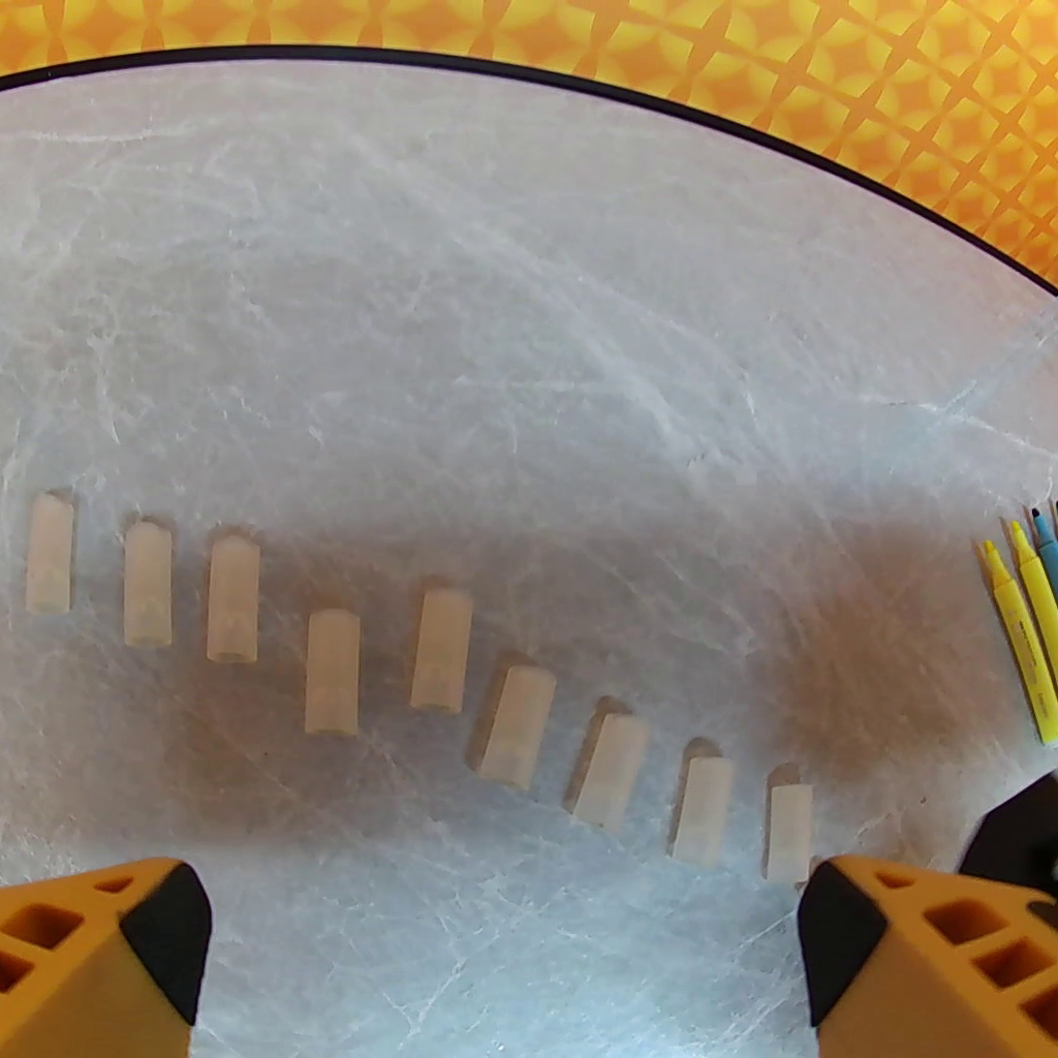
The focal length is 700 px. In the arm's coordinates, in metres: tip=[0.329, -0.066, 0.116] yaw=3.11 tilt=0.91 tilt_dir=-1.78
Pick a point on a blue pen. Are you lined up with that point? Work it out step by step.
Blue pen: at (1049, 549)
Where the gripper would land if lowered straight down: (375, 859)
Error right in the picture ≈ 0.389 m
Error up in the picture ≈ 0.128 m
Picture right, in the arm's axes = (cos(yaw), sin(yaw)) = (cos(3.11), sin(3.11)) = (-1.000, 0.032)
Picture up, in the arm's axes = (-sin(yaw), cos(yaw)) = (-0.032, -1.000)
Move = error right · picture right + error up · picture up = 0.389 · (-1.000, 0.032) + 0.128 · (-0.032, -1.000) = (-0.393, -0.116) m
Target = tip + move = (0.329, -0.066) + (-0.393, -0.116) = (-0.064, -0.182) m
Distance to move = √((-0.393)² + (-0.116)²) = 0.410 m
Lined up (within 0.02 m)? 0.410 ≥ 0.02, so no
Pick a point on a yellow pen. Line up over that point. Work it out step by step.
Yellow pen: at (1007, 593)
Where the gripper would land if lowered straight down: (375, 859)
Error right in the picture ≈ 0.317 m
Error up in the picture ≈ 0.096 m
Picture right, in the arm's axes = (cos(yaw), sin(yaw)) = (cos(3.11), sin(3.11)) = (-1.000, 0.032)
Picture up, in the arm's axes = (-sin(yaw), cos(yaw)) = (-0.032, -1.000)
Move = error right · picture right + error up · picture up = 0.317 · (-1.000, 0.032) + 0.096 · (-0.032, -1.000) = (-0.320, -0.086) m
Target = tip + move = (0.329, -0.066) + (-0.320, -0.086) = (0.009, -0.152) m
Distance to move = √((-0.320)² + (-0.086)²) = 0.331 m
Lined up before moving (within 0.02 m)? 0.331 ≥ 0.02, so no
